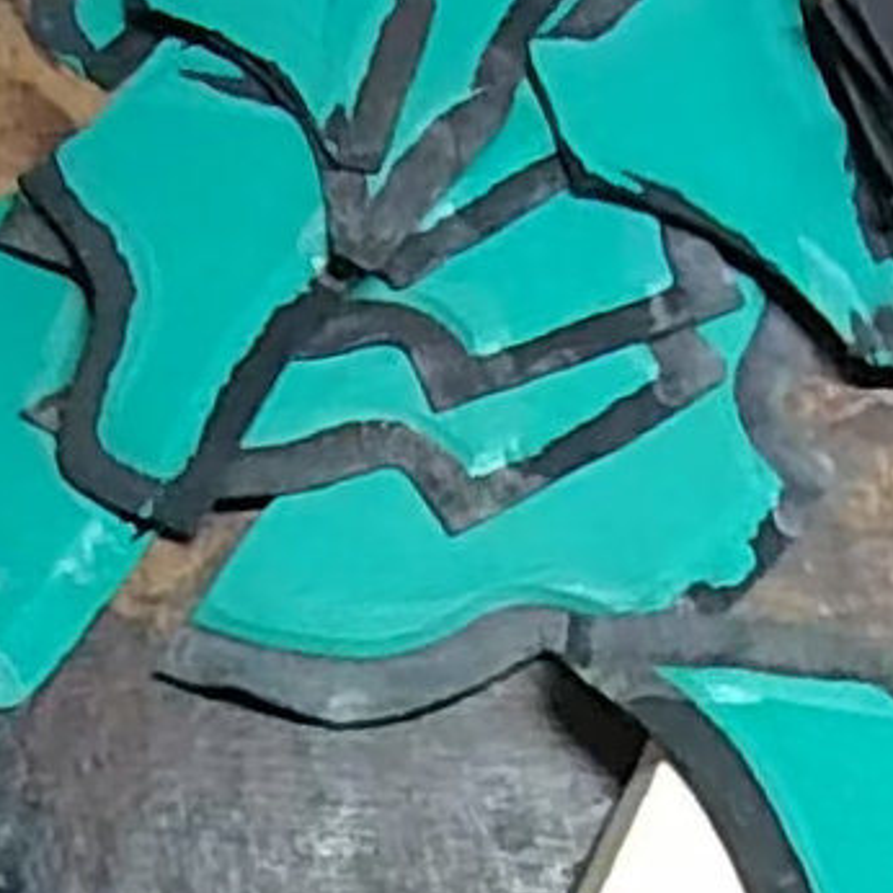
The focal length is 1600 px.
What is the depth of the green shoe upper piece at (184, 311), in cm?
37.6
